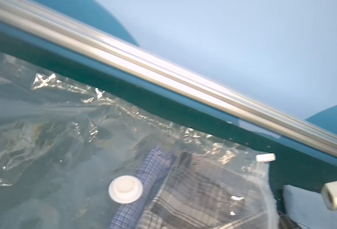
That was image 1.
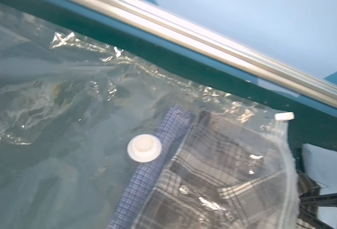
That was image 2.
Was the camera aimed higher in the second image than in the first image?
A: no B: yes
A
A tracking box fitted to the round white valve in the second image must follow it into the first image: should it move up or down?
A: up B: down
B
